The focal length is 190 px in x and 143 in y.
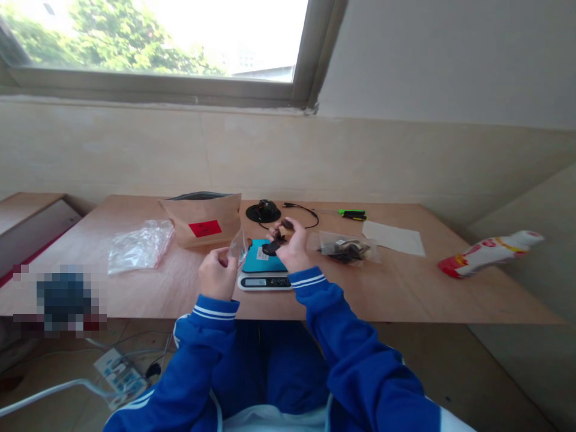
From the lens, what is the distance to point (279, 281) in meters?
0.451

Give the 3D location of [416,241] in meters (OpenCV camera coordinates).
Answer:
(0.395, 0.106, 0.673)

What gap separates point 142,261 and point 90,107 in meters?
0.553

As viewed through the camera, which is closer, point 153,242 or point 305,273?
point 305,273

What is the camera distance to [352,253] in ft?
1.708

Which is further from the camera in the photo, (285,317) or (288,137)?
(288,137)

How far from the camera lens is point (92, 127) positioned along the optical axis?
46.1 cm

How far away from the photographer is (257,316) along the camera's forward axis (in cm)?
40.1

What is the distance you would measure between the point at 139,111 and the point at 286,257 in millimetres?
617

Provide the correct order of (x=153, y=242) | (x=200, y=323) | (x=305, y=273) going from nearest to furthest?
(x=200, y=323)
(x=305, y=273)
(x=153, y=242)

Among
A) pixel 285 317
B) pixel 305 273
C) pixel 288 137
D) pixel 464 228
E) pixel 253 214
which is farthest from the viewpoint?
pixel 464 228

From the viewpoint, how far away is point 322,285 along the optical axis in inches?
12.79

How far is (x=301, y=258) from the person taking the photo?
1.135 ft

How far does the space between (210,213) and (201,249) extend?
7.15 inches

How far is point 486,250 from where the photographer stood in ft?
1.599

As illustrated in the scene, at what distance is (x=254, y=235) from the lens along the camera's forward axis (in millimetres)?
595

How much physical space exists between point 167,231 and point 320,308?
1.549ft

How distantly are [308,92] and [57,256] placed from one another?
84.2 centimetres

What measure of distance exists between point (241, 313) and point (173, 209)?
329 mm

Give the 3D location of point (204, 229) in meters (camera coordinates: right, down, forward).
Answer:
(-0.205, 0.043, 0.441)

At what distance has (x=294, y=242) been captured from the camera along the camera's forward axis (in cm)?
36.0

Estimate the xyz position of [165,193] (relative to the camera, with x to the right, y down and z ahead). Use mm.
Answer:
(-449, -110, 642)

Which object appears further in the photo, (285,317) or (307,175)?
(307,175)
